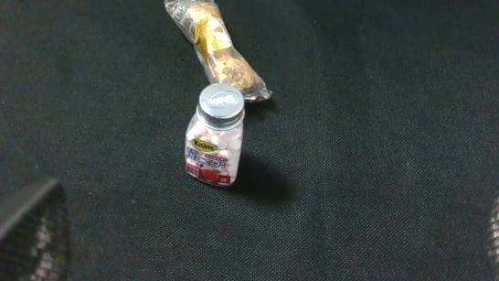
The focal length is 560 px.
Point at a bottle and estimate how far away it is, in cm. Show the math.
Pixel: (215, 127)
Edges: (186, 130), (241, 137)
Apparent span = √((241 - 186)² + (137 - 130)²) = 55 px
Real span ≈ 4.0 cm
Distance = focal length × real span / apparent span = 560 × 4.0 / 55 = 40.7 cm
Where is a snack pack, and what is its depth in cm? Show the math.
Pixel: (199, 19)
Edges: (199, 58), (230, 39)
Apparent span = √((230 - 199)² + (58 - 39)²) = 36 px
Real span ≈ 3.3 cm
Distance = focal length × real span / apparent span = 560 × 3.3 / 36 = 51.3 cm
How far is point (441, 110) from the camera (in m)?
0.52
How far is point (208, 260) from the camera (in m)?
0.39
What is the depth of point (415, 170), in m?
0.46
